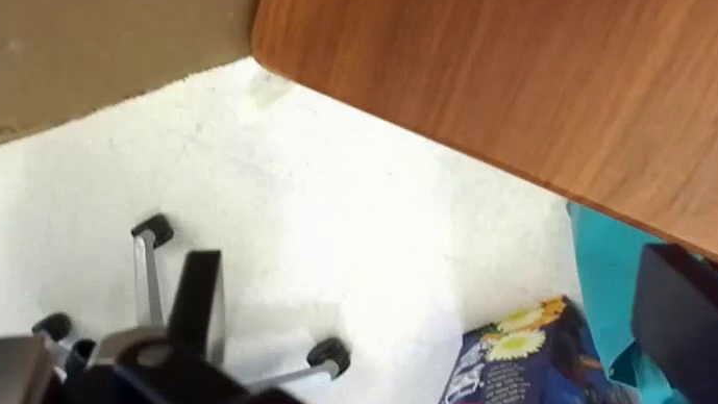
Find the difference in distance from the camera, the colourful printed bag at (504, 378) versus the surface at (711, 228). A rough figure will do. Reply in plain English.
How much farther the colourful printed bag at (504, 378) is than the surface at (711, 228) from the camera: 71 cm.
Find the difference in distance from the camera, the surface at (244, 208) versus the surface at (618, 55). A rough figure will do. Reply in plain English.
How much farther the surface at (244, 208) is than the surface at (618, 55) from the camera: 103 cm.
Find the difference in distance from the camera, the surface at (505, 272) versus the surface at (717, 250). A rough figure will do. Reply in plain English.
How much farther the surface at (505, 272) is than the surface at (717, 250) from the camera: 89 cm.
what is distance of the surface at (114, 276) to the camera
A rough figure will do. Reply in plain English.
The distance between the camera and the surface at (114, 276) comes out to 152 cm.
